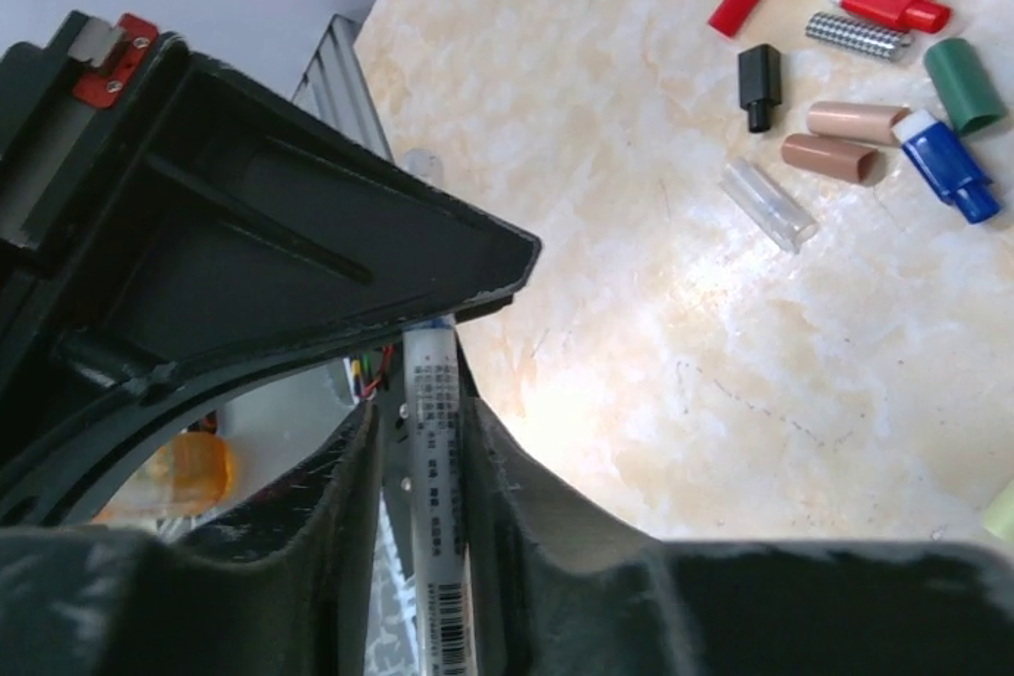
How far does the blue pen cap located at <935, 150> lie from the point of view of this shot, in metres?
~0.202 m

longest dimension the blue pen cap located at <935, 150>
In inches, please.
~1.6 in

